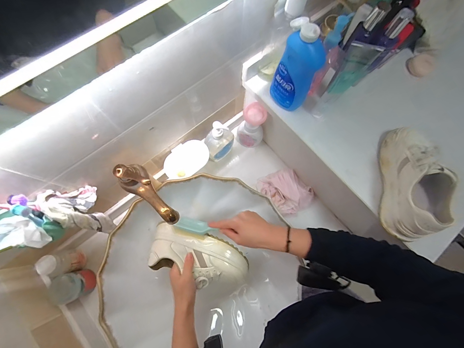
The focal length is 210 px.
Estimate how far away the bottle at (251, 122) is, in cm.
66.0
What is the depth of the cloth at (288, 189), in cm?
68.9
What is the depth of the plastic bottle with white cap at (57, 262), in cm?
58.1
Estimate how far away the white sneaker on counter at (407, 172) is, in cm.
44.1
